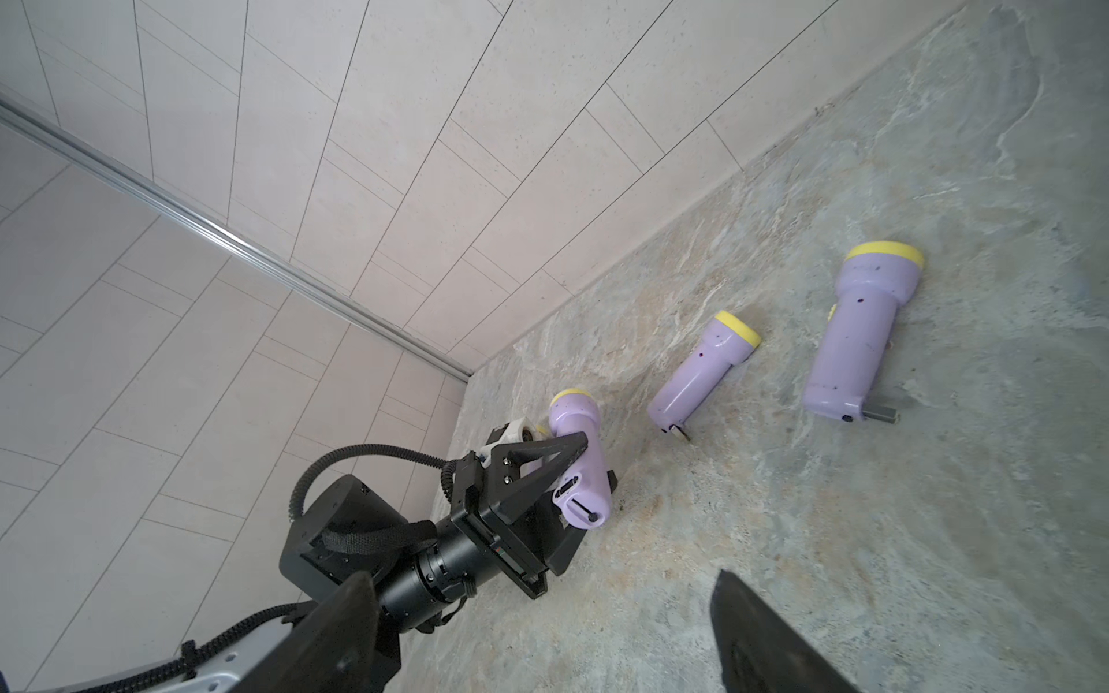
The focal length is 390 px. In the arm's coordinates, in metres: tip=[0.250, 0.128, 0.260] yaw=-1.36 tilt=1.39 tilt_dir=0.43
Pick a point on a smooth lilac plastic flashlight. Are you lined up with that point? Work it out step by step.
Smooth lilac plastic flashlight: pixel (879, 275)
Where the gripper would land, going straight down: below the picture
Offset right in the picture ~ 0.121 m
Offset up in the picture ~ 0.206 m
Picture right, in the arm's axes = (cos(yaw), sin(yaw)) = (cos(-1.36), sin(-1.36)) = (0.209, -0.978)
Picture up, in the arm's axes = (-sin(yaw), cos(yaw)) = (0.978, 0.209)
Move = offset right * picture right + offset up * picture up = 0.121 * (0.209, -0.978) + 0.206 * (0.978, 0.209) = (0.227, -0.075) m
New position = tip + move = (0.250, 0.128) + (0.227, -0.075) = (0.477, 0.053) m
Length of the move = sqrt(0.227**2 + (-0.075)**2) = 0.239 m
Lined up (within 0.02 m)? 0.239 >= 0.02, so no
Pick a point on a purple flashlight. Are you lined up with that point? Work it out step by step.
Purple flashlight: pixel (583, 494)
Where the gripper would land, going straight down: below the picture
Offset right in the picture ~ -0.086 m
Offset up in the picture ~ 0.102 m
Picture right, in the arm's axes = (cos(yaw), sin(yaw)) = (cos(-1.36), sin(-1.36)) = (0.209, -0.978)
Picture up, in the arm's axes = (-sin(yaw), cos(yaw)) = (0.978, 0.209)
Move = offset right * picture right + offset up * picture up = -0.086 * (0.209, -0.978) + 0.102 * (0.978, 0.209) = (0.082, 0.105) m
New position = tip + move = (0.250, 0.128) + (0.082, 0.105) = (0.332, 0.233) m
Length of the move = sqrt(0.082**2 + 0.105**2) = 0.133 m
Lined up (within 0.02 m)? 0.133 >= 0.02, so no
